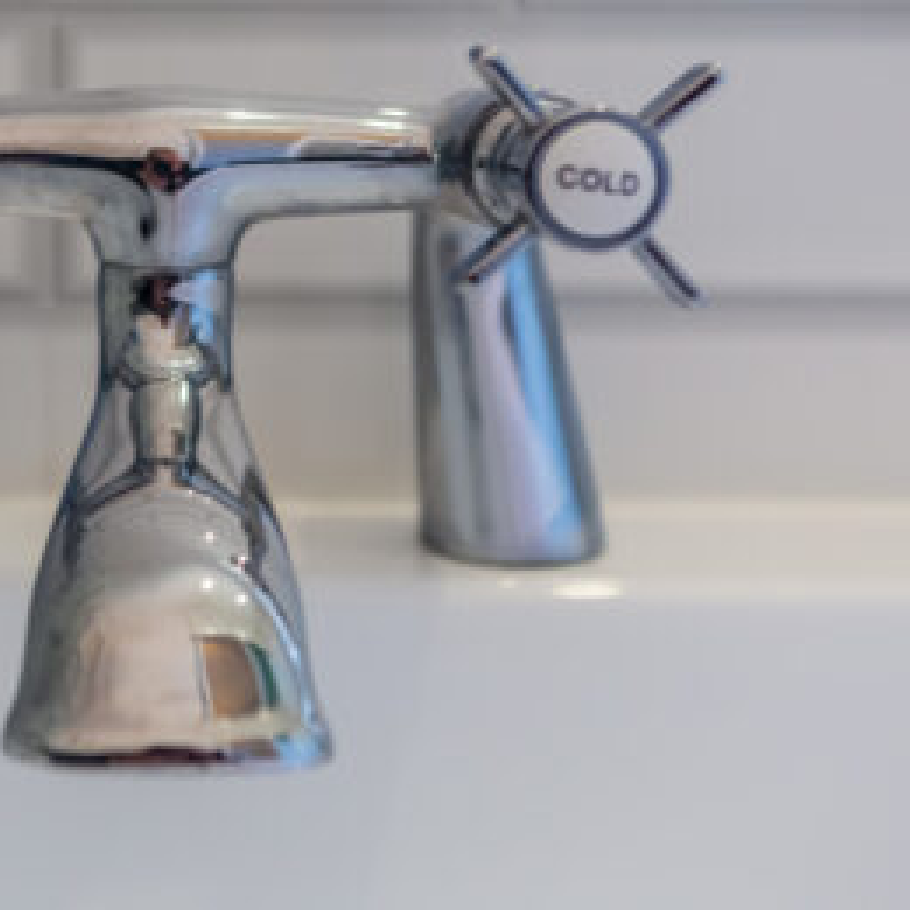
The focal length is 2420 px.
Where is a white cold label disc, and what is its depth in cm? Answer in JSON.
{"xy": [596, 180], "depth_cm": 55.3}
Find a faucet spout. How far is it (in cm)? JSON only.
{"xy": [166, 561], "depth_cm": 49.2}
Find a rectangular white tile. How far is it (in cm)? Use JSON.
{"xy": [729, 155], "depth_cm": 74.4}
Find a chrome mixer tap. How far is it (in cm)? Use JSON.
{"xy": [162, 407], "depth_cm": 55.7}
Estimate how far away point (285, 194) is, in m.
0.59
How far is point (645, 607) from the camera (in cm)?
65.5
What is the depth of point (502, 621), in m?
0.66
